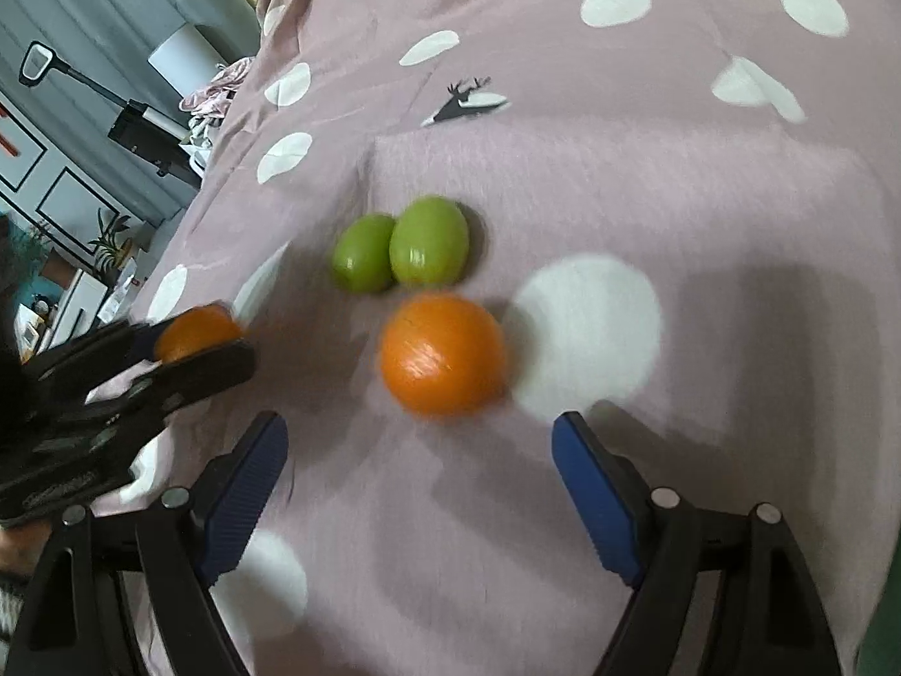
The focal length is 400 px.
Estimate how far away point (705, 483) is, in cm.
9.0
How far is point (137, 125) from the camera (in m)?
0.922
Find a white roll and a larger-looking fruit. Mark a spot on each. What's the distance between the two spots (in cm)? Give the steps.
White roll: pixel (187, 60), depth: about 77.1 cm
Larger-looking fruit: pixel (430, 234), depth: about 17.3 cm
Difference in the image plane: about 91.2 cm
Depth difference = 77.1 - 17.3 = 59.8 cm
Total distance = sqrt(difference in the image plane^2 + depth difference^2) = sqrt(91.2^2 + 59.8^2) = 109.1 cm
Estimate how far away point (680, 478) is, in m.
0.097
